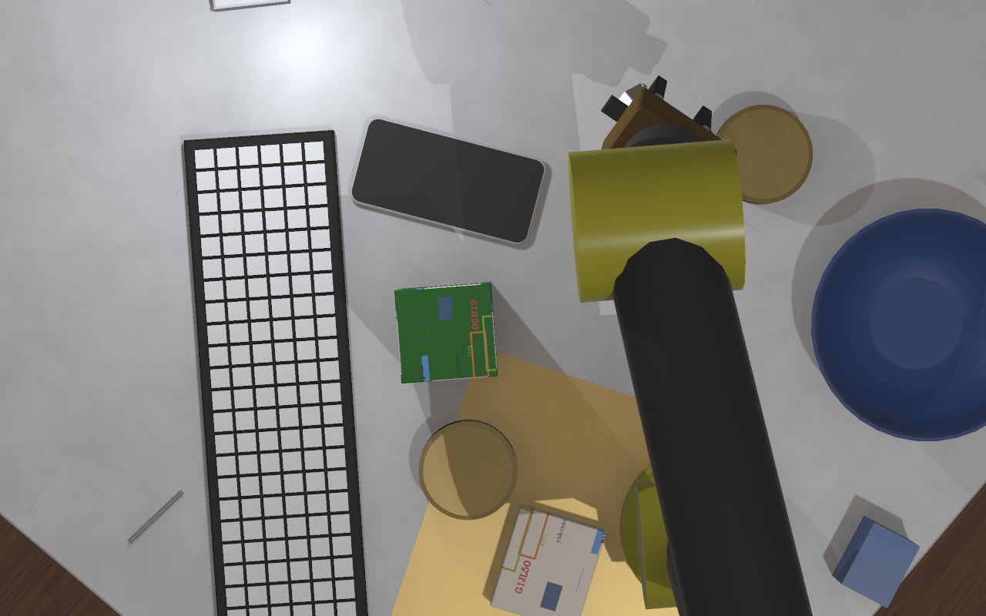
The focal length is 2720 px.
How far into the scene is the bowl at column 907, row 325, counting from the camera (meters)? Roughly is fine. Just the number. 2.4
In this picture, how far from the camera is the box at column 446, row 333 (meters)? Roughly is fine. Just the number. 2.2
From the bowl at column 907, row 325, how far is the box at column 446, row 333 (meters)? Roughly is fine. Just the number. 0.4
Estimate depth: the spot at column 289, row 377. Give it in meters. Roughly is fine. Just the number. 2.3
At what distance from the camera does the spot at column 450, row 507 appear (meters)? Roughly is fine. Just the number. 2.3
What's the range from the camera to the spot at column 306, row 473 (meters)? Roughly is fine. Just the number. 2.3
Let me know the depth of the spot at column 226, row 394. Give it in meters. Roughly is fine. Just the number. 2.3
depth of the spot at column 883, row 580
Give it in meters. Roughly is fine. Just the number. 2.3
